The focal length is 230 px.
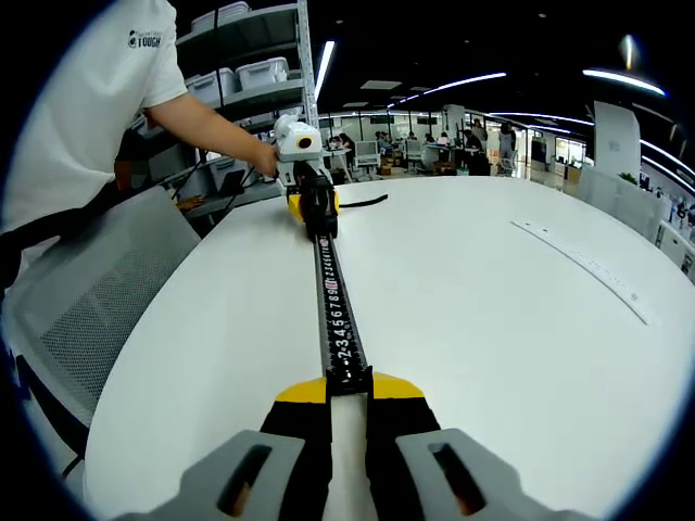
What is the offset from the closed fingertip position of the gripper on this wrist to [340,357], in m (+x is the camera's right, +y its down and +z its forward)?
(-0.011, -0.009, 0.002)

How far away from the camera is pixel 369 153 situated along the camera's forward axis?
3.99 meters

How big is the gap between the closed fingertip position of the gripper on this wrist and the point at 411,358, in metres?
0.04

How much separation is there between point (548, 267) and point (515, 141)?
5837mm

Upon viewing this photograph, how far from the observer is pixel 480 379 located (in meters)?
0.12

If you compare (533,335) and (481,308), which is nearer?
(533,335)

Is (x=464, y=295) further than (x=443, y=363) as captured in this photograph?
Yes

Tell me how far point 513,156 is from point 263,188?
5.47m

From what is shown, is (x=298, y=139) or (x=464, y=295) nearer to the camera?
(x=464, y=295)

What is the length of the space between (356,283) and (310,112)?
102.6 cm

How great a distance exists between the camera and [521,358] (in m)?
0.12

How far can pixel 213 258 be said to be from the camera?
31.4cm

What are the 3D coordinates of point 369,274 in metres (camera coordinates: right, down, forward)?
(0.018, 0.006, 0.233)

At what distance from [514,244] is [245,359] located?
0.34 meters

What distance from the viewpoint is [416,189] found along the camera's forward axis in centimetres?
55.4

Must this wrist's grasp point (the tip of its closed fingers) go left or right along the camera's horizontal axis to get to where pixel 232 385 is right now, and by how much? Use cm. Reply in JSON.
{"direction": "left", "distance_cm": 8.6}

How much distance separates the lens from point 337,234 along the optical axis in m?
0.32

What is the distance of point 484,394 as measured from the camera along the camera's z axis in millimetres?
106

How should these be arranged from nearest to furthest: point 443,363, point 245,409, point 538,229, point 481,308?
point 245,409
point 443,363
point 481,308
point 538,229

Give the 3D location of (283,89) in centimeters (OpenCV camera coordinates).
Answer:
(-32.5, -85.4, 81.9)

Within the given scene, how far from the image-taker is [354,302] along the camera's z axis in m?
0.20

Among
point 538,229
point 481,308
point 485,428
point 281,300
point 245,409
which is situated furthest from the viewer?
point 538,229

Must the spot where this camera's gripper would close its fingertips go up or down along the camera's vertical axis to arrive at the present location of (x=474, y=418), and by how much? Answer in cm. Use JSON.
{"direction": "down", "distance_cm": 2.3}

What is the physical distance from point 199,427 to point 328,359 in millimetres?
102

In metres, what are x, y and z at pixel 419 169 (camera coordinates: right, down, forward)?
(1.530, -2.211, 4.696)

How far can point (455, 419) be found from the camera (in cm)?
9.7

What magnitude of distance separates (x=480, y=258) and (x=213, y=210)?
1237 mm
